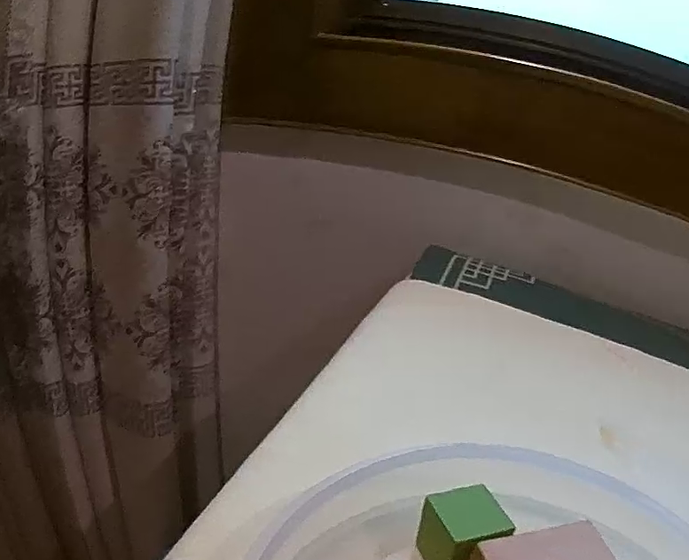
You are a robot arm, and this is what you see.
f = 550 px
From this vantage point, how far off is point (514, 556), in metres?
0.178m

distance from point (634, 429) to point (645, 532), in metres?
0.104m

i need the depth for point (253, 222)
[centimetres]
67.1cm

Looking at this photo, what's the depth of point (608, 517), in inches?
9.3in

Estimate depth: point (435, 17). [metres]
0.598m

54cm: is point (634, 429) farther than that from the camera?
Nope

